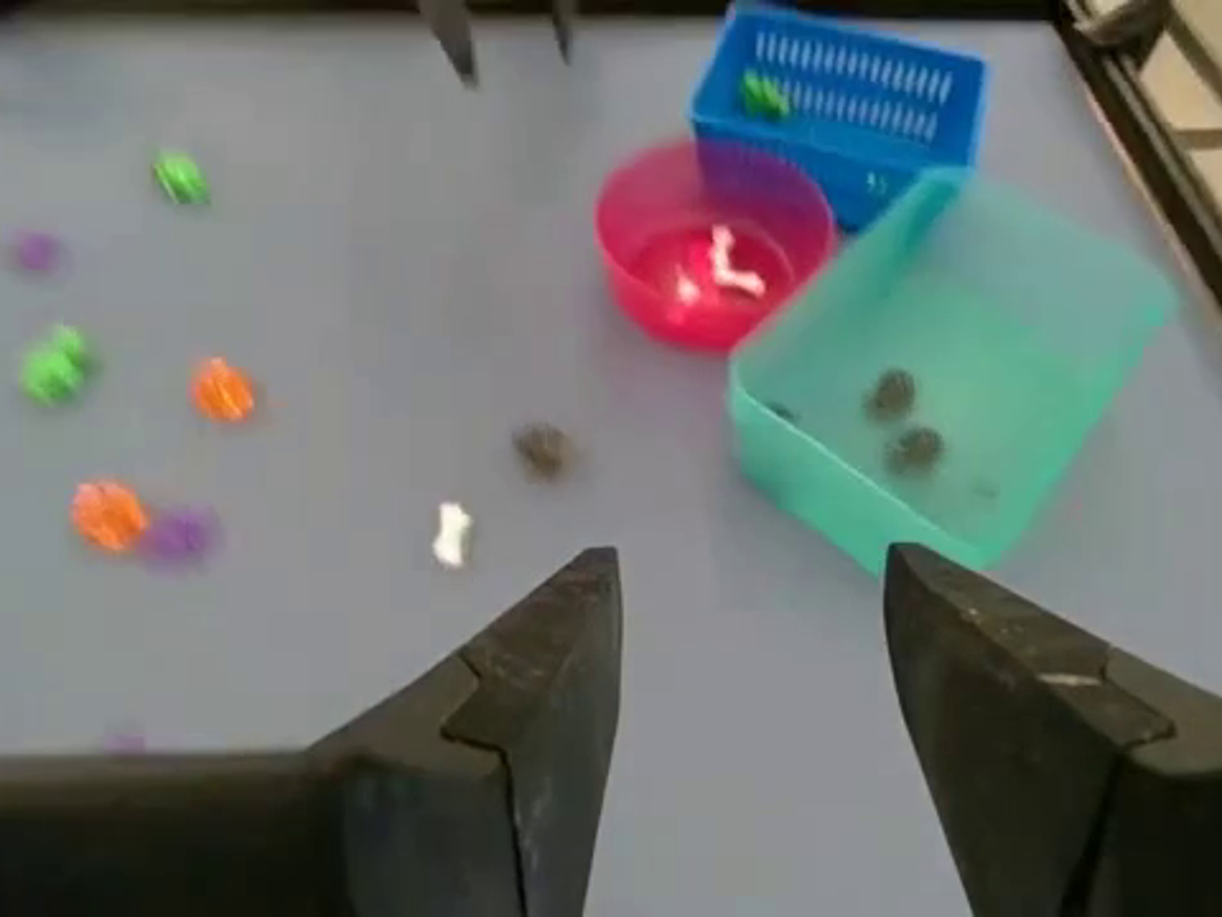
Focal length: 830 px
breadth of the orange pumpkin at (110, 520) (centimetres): 3.0
